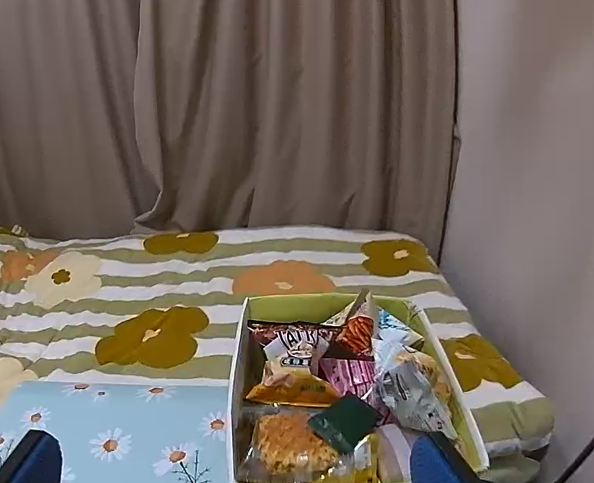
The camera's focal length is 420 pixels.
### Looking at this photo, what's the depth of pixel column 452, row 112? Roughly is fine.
5 feet.

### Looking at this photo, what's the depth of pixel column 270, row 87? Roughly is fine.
5 feet.

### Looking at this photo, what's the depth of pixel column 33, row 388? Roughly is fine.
2 feet.

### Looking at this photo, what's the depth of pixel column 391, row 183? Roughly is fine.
6 feet.

